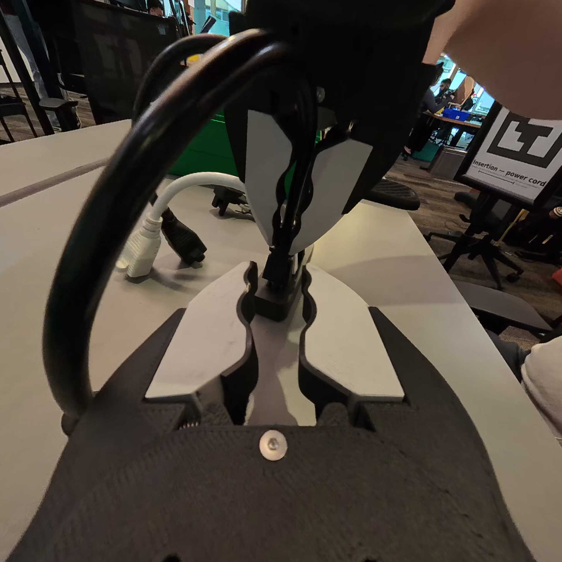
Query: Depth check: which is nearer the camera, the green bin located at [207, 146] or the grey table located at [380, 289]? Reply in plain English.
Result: The closer one is the grey table.
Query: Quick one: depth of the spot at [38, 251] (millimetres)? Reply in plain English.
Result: Depth: 239 mm.
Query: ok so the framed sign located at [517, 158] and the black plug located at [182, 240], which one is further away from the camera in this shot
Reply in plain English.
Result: The framed sign is deeper.
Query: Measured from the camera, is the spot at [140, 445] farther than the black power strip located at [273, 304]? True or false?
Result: false
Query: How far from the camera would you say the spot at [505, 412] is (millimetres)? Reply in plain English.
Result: It's about 191 mm away.
